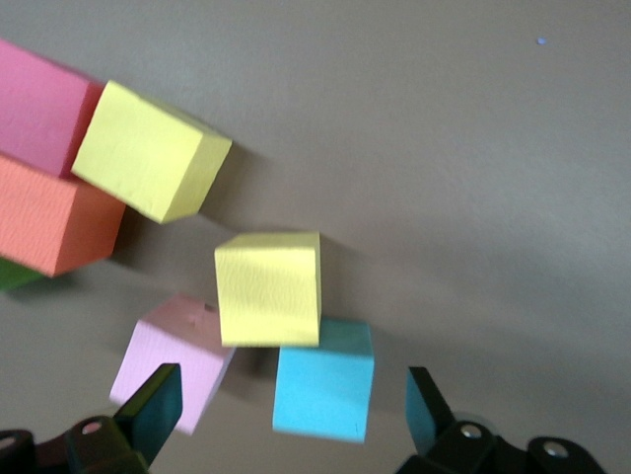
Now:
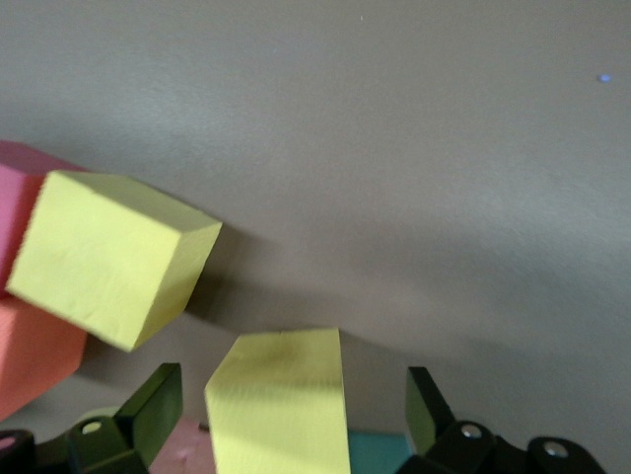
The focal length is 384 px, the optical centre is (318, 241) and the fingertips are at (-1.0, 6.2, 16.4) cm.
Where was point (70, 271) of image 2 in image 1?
[119, 158]
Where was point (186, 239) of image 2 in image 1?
[206, 141]
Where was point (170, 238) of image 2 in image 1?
[194, 137]
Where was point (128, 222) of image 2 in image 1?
[165, 123]
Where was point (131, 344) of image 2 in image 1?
[161, 217]
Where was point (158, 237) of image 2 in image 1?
[186, 135]
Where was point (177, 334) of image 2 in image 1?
[191, 231]
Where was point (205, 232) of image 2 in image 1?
[220, 143]
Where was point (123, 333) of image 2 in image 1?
[156, 208]
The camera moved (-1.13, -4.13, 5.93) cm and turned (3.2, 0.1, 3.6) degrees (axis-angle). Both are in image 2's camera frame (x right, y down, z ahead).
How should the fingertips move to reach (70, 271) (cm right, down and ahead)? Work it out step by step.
Match in image 1: (119, 158)
Lens distortion: small
Without the rotation = (119, 158) rotated by (-3.2, -0.1, -3.6) degrees = (116, 193)
Shift in y = 193 - 271 = -78 px
Pixels from centre = 193 - 241 = -48 px
Depth = (focal length * move down - pixels from centre * move ahead) / shift = (384 * (-4.13) - (-48) * 5.93) / (-78) = (-1585.92 - (-284.64)) / (-78) = -1301.28 / (-78) = 16.7 cm
Right of the camera = (x - centre x) * depth / focal length = (70 - 318) * 16.7 / 384 = -10.8 cm
Down from the camera = (y - centre y) * depth / focal length = (271 - 241) * 16.7 / 384 = 1.3 cm
Offset = (right, down, depth) - fingertips = (-10.8, 1.3, 16.7) - (-1.0, 6.2, 16.4) = (-9.8, -4.9, 0.3) cm
Between the fingers? no
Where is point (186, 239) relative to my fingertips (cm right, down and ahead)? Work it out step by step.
Match in image 1: (206, 141)
Lens distortion: small
Without the rotation = (206, 141) rotated by (-3.2, -0.1, -3.6) degrees = (201, 171)
Shift in y = 171 - 239 = -68 px
Pixels from centre = 171 - 241 = -70 px
Depth = (focal length * move down - pixels from centre * move ahead) / shift = (384 * (-4.13) - (-70) * 5.93) / (-68) = (-1585.92 - (-415.1)) / (-68) = -1170.82 / (-68) = 17.2 cm
Right of the camera = (x - centre x) * depth / focal length = (186 - 318) * 17.2 / 384 = -5.9 cm
Down from the camera = (y - centre y) * depth / focal length = (239 - 241) * 17.2 / 384 = -0.1 cm
Offset = (right, down, depth) - fingertips = (-5.9, -0.1, 17.2) - (-1.0, 6.2, 16.4) = (-4.9, -6.3, 0.8) cm
Between the fingers? no
